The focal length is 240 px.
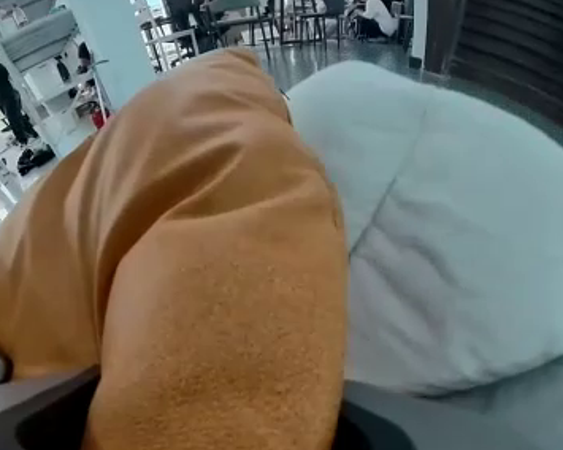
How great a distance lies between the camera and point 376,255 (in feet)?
0.834

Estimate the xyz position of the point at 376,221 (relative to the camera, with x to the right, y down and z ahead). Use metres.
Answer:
(0.101, -0.005, 0.266)

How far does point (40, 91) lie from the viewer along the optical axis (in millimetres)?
1155

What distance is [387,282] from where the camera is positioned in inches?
9.19

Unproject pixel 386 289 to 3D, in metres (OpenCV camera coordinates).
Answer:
(0.102, 0.058, 0.233)

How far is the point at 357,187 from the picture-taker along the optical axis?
0.272 meters

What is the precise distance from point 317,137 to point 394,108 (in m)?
0.088

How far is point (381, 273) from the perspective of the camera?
0.242m

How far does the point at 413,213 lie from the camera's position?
0.230m

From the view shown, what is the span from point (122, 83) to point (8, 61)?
0.667 m

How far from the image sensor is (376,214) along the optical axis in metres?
0.268

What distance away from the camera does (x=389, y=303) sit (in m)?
0.225

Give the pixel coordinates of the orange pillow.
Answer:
[214,249]

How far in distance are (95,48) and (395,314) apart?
1484 mm
